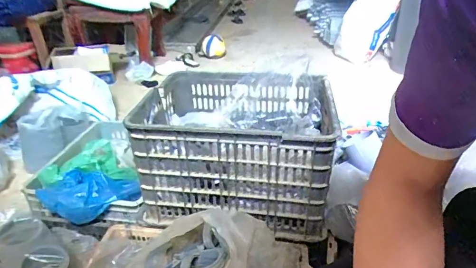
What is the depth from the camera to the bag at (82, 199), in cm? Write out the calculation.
Edge pixels: (60, 216), (135, 179)
Actual size parallel to the image plane: about 22.9 cm
Apparent size = sqrt((135 - 60)^2 + (216 - 179)^2) = 84 px
Focal length: about 350 px
Distance from the camera = focal length * actual size / apparent size = 350 * 22.9 / 84 = 95.4 cm
